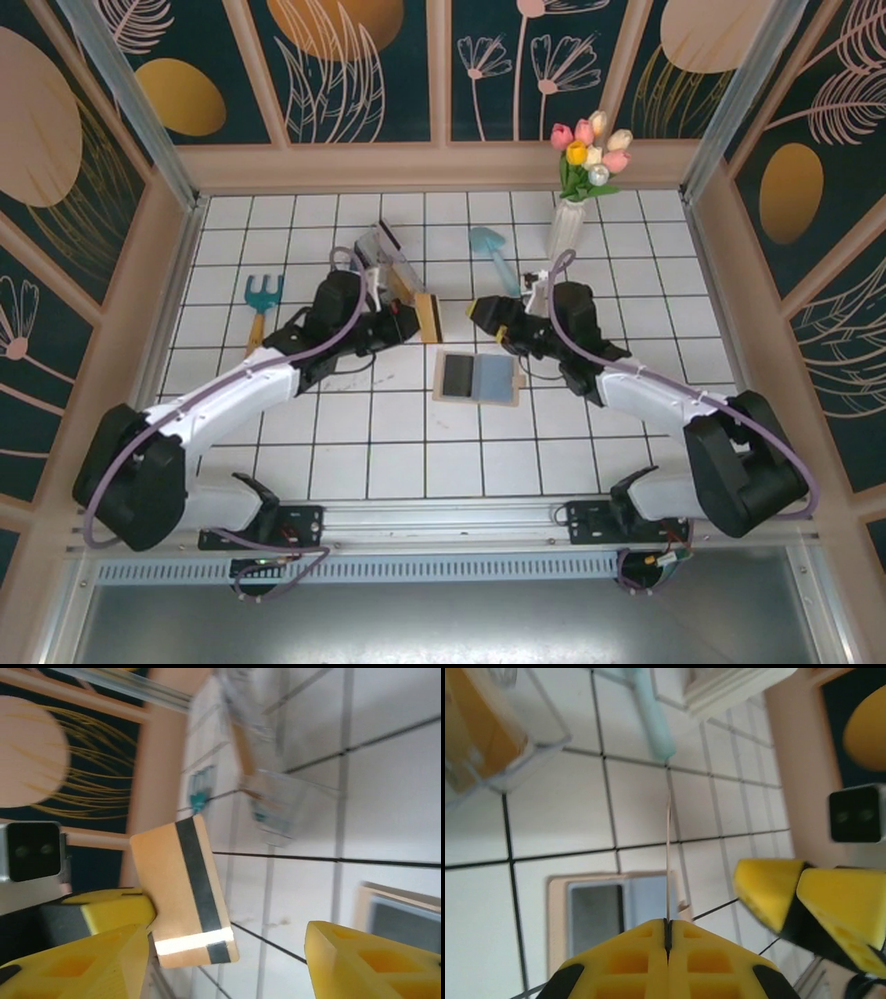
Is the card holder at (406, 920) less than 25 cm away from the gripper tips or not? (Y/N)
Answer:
Y
